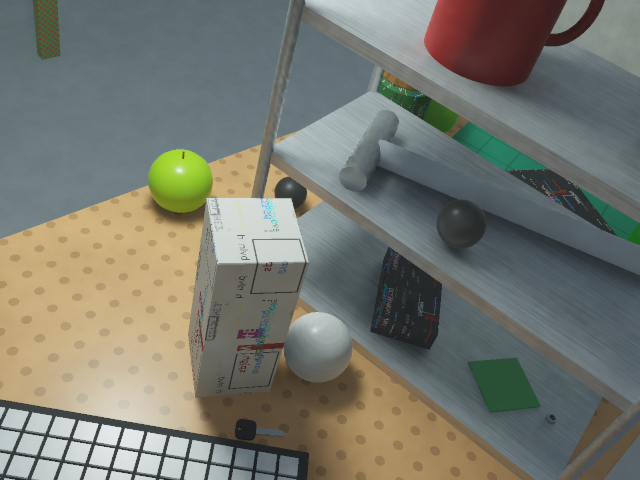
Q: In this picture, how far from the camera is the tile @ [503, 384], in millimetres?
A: 682 mm.
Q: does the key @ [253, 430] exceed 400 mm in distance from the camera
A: Yes.
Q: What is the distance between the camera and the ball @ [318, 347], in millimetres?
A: 609 mm.
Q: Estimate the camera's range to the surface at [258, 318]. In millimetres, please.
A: 544 mm.
